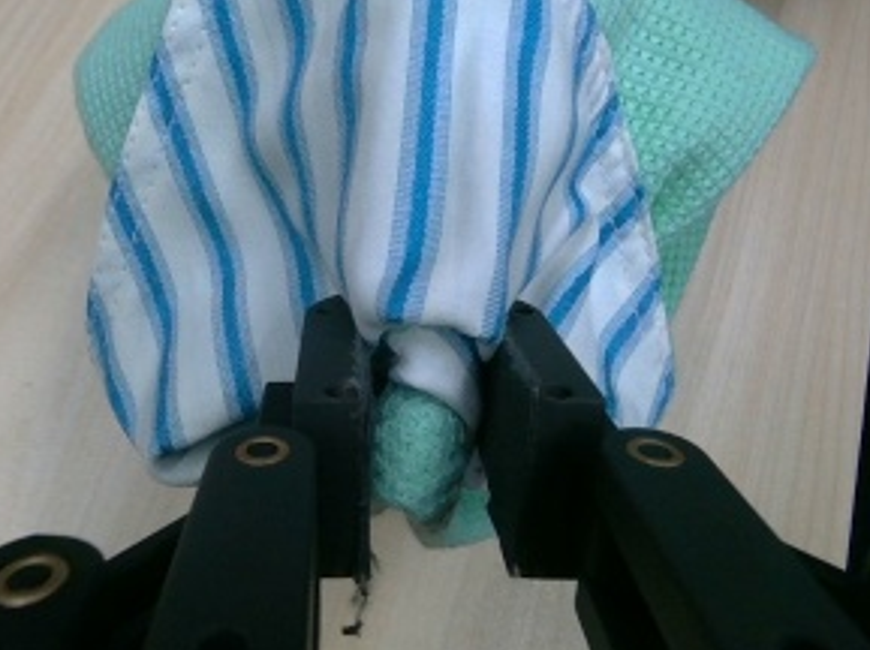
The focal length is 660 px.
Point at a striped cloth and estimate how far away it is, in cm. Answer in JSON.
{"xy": [377, 151], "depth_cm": 8.4}
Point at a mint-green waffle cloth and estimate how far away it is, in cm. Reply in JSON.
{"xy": [708, 61], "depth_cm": 10.3}
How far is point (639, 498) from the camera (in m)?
0.063
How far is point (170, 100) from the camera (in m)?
0.105
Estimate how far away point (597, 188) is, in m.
0.099
